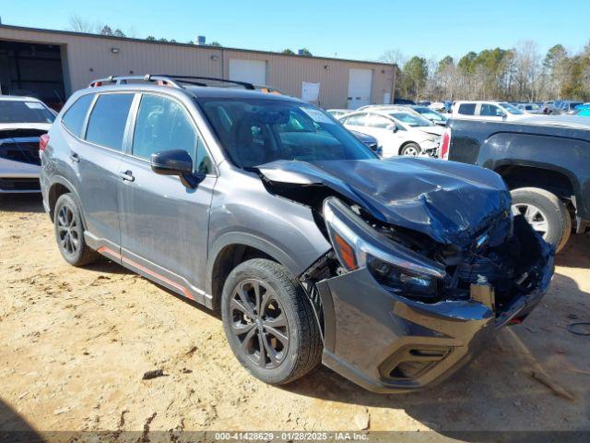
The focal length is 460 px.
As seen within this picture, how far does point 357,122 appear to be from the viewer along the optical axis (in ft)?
47.5

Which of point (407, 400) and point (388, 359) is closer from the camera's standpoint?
point (388, 359)

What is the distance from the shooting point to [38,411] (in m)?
2.67

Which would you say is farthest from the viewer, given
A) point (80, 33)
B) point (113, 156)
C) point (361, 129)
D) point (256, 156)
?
point (80, 33)

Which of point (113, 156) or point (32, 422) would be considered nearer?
point (32, 422)

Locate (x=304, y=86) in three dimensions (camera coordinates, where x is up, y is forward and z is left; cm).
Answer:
(922, 3139, -66)

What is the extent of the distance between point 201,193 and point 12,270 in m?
2.98

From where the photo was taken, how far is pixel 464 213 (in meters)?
2.70

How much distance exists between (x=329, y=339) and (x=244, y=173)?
1177mm

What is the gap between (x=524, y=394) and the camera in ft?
9.42

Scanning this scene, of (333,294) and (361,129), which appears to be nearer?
(333,294)

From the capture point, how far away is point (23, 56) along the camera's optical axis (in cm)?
3005

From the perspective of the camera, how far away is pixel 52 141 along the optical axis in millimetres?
4926

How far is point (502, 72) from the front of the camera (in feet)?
213

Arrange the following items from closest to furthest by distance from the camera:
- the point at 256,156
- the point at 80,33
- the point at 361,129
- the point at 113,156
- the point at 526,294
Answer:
the point at 526,294, the point at 256,156, the point at 113,156, the point at 361,129, the point at 80,33

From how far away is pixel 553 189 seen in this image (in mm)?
5133

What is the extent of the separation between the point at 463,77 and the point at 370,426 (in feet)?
223

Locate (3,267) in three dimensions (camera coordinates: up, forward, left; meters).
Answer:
(-0.49, 4.90, 3.11)

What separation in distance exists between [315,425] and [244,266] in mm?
1000

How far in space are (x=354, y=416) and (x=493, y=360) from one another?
3.96ft

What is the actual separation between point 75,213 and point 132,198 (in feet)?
4.00

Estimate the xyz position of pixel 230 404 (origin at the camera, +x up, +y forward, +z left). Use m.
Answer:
(-1.09, 2.74, 0.39)

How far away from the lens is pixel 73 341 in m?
3.42
